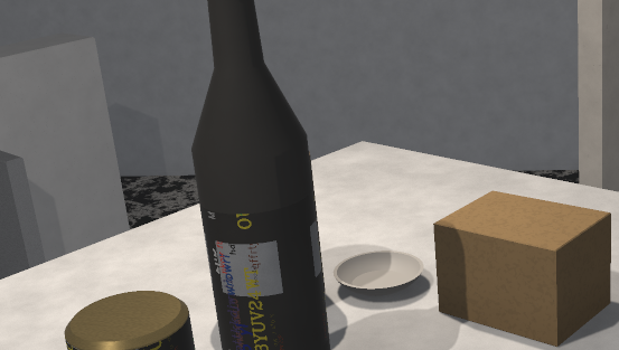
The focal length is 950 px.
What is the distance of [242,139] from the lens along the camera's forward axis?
591 millimetres

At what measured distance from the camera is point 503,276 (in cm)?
71.2

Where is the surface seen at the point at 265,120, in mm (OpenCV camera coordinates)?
(-27, -34, 595)

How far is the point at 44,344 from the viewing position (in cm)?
79.0

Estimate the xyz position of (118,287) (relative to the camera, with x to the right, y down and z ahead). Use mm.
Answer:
(-176, 104, 883)

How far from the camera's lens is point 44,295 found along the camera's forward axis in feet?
2.901

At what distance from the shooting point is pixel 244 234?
1.991 ft

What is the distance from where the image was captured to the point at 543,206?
29.64 inches

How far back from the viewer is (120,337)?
547 mm

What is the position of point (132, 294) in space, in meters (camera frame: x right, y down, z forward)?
(-0.111, 0.075, 0.601)

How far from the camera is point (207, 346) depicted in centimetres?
75.7

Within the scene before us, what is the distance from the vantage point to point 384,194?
1047mm
